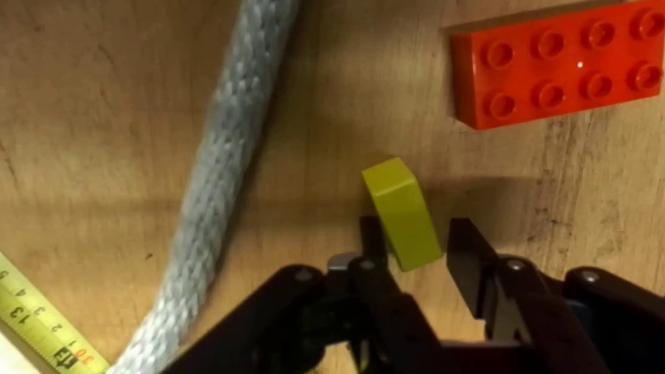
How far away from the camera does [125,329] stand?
0.604ft

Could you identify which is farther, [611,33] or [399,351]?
[611,33]

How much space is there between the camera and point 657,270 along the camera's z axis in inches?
7.56

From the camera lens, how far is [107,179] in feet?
0.530

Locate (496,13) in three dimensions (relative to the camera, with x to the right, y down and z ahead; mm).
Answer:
(57, -61, 150)

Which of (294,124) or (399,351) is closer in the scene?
(399,351)

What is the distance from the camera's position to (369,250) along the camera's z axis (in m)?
0.141

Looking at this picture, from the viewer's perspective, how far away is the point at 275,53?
0.138 meters

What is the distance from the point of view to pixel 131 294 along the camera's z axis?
17.9cm

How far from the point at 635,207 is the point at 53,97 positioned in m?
0.230

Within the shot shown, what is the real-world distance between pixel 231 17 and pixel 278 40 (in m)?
0.021

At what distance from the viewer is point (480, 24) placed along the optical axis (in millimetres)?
151

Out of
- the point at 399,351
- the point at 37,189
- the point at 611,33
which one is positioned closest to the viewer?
the point at 399,351

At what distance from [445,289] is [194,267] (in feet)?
0.346

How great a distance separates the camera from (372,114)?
0.523ft

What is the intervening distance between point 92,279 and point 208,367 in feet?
0.375

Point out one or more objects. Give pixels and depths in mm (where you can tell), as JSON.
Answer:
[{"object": "grey rope", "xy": [213, 146]}, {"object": "yellow block", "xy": [409, 221], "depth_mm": 150}, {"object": "red studded brick", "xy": [561, 63], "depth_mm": 137}]

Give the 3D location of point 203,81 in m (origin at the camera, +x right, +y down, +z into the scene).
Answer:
(-0.045, -0.037, 0.151)
